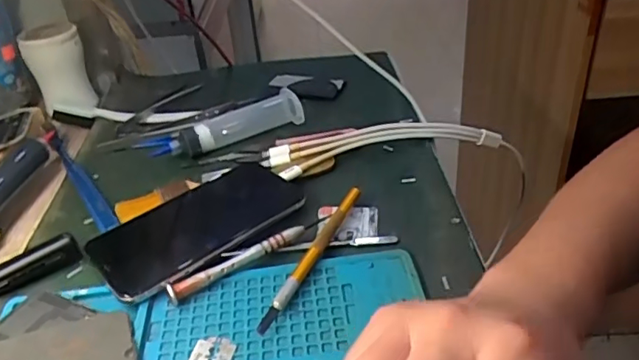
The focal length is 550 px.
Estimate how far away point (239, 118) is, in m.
0.470
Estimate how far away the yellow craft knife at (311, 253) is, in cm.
34.4
